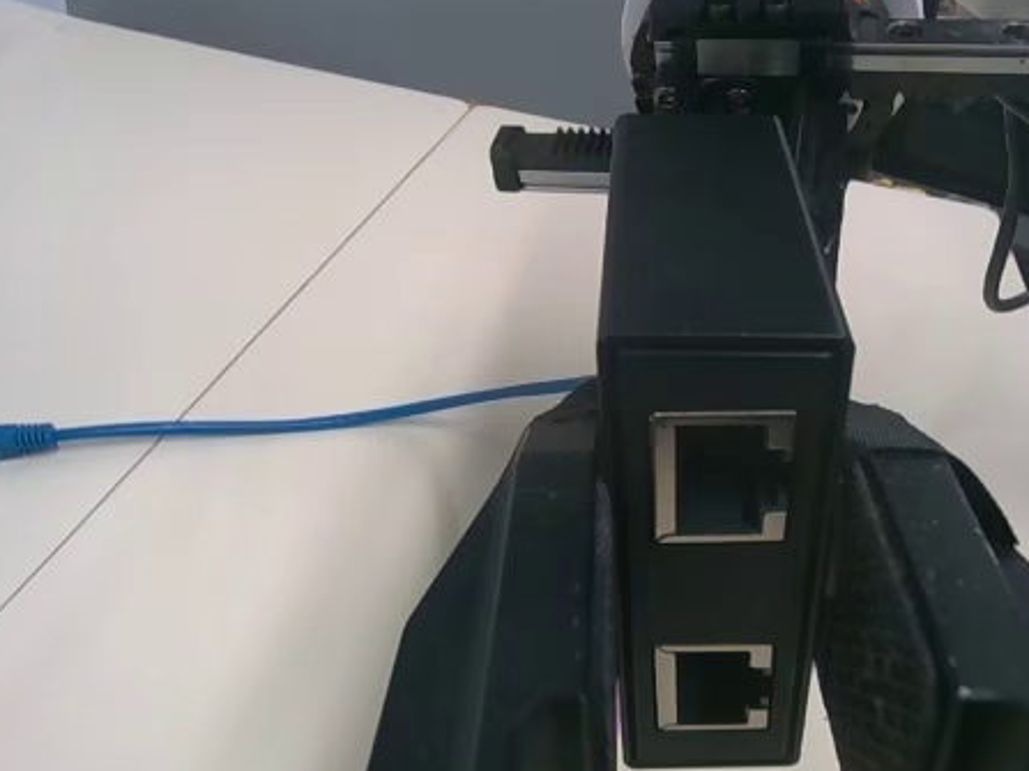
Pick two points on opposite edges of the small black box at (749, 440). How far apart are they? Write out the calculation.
True size ≈ 1.9 cm
Edge pixels: (601, 440), (839, 440)
Size in the image = 839 - 601 = 238 px
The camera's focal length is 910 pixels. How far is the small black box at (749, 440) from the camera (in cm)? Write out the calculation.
Distance from the camera = focal length × true size / size in the image = 910 × 1.9 / 238 = 7.3 cm
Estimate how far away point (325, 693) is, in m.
0.265
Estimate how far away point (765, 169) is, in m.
0.100
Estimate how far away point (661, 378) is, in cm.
7.1
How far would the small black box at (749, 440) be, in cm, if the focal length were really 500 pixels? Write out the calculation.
Distance from the camera = focal length × true size / size in the image = 500 × 1.9 / 238 = 4.0 cm
